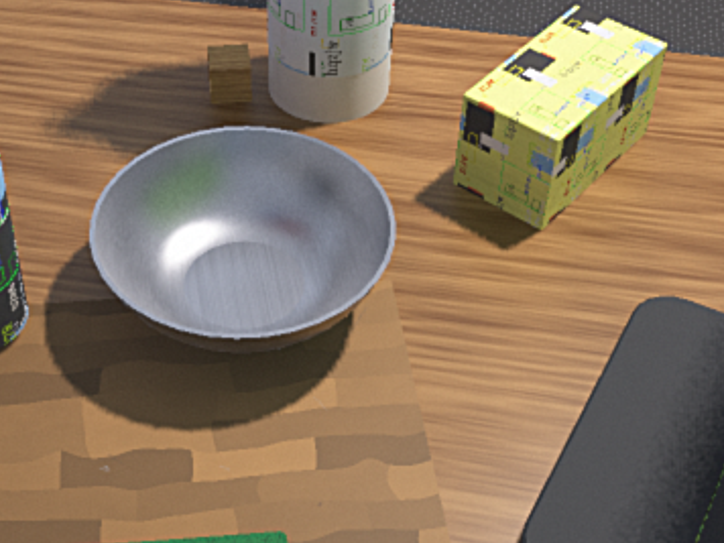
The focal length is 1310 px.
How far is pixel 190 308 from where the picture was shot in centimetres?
78.7

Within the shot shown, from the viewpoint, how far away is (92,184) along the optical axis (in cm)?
87.0

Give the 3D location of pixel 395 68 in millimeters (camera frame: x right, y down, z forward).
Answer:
(25, -151, 973)

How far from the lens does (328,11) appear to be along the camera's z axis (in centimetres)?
85.7

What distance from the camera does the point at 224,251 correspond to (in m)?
0.82

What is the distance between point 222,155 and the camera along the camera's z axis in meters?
0.83

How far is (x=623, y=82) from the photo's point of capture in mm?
845

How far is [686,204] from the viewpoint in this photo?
0.88 metres

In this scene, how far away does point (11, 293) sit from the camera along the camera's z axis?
740 millimetres

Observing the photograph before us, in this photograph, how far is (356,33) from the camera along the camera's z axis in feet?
2.87
